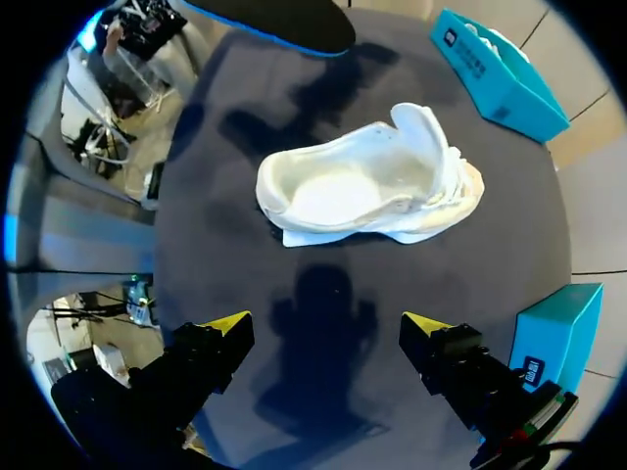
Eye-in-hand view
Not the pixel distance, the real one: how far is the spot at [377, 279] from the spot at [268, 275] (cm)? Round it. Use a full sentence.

Measured in 3D, the distance from the spot at [377, 279] to the spot at [268, 275] is 14cm.

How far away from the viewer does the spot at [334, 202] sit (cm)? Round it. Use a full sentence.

The image puts the spot at [334, 202] at a depth of 24cm.

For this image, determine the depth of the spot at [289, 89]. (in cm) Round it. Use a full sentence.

Looking through the camera, the spot at [289, 89] is about 29cm away.

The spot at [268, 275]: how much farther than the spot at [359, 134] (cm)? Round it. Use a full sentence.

The depth of the spot at [268, 275] minus the depth of the spot at [359, 134] comes out to 9cm.

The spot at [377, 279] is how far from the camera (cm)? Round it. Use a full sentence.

In camera coordinates, the spot at [377, 279] has a depth of 26cm.

